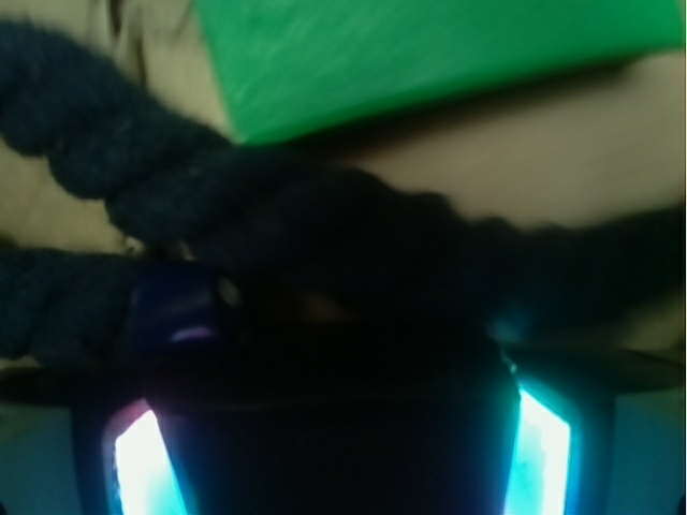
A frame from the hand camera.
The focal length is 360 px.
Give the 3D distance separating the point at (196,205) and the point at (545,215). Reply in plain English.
I get 65 millimetres.
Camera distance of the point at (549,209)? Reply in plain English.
Depth: 65 millimetres.
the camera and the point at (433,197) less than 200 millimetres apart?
yes
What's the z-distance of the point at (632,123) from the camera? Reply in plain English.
It's about 60 millimetres away.
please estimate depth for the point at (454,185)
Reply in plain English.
Estimated at 66 millimetres.
